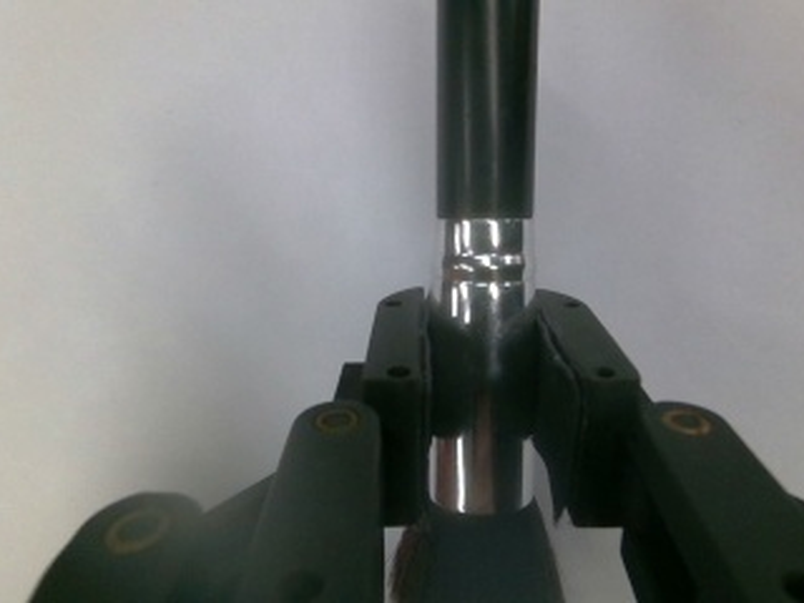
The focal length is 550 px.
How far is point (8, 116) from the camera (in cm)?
15.3
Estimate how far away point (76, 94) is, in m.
0.152
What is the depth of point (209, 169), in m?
0.148
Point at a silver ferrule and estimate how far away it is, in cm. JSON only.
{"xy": [483, 330], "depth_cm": 8.0}
